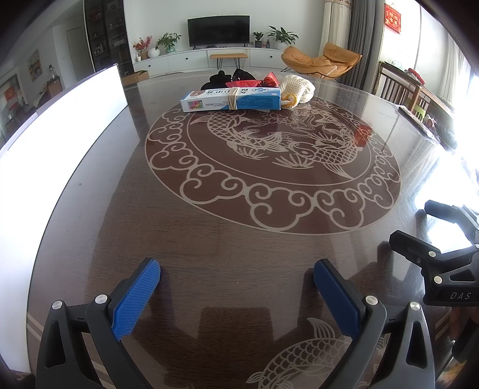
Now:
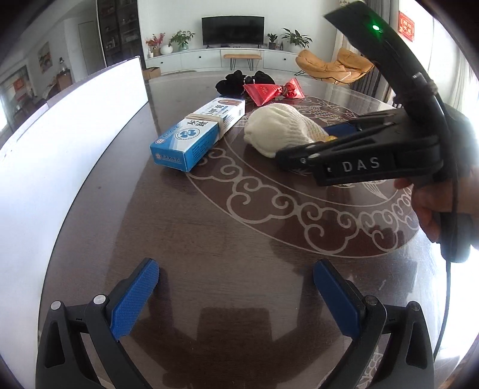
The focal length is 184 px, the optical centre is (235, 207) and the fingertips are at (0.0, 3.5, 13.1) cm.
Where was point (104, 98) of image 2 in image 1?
[85, 105]
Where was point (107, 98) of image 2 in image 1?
[88, 105]
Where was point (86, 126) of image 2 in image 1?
[69, 131]
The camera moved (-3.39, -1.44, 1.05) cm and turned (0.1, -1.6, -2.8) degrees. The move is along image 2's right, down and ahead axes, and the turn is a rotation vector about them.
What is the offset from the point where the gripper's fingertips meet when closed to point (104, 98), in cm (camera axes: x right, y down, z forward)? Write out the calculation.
In image 1: (85, 105)
Lens distortion: too large to triangulate
Estimated depth: about 17.1 cm
Right of the camera: about -17.9 cm
Down from the camera: about -15.0 cm
Offset = (right, down, depth) - fingertips = (-17.9, -15.0, 17.1) - (0.0, 3.5, 13.1) = (-17.9, -18.5, 4.0) cm
If I closed now, would that point be between the fingertips? no
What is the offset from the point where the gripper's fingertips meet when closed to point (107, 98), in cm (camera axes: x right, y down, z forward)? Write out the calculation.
In image 1: (88, 105)
Lens distortion: too large to triangulate
Estimated depth: about 17.9 cm
Right of the camera: about -17.9 cm
Down from the camera: about -15.3 cm
Offset = (right, down, depth) - fingertips = (-17.9, -15.3, 17.9) - (0.0, 3.5, 13.1) = (-17.9, -18.8, 4.8) cm
If I closed now, would that point be between the fingertips? no
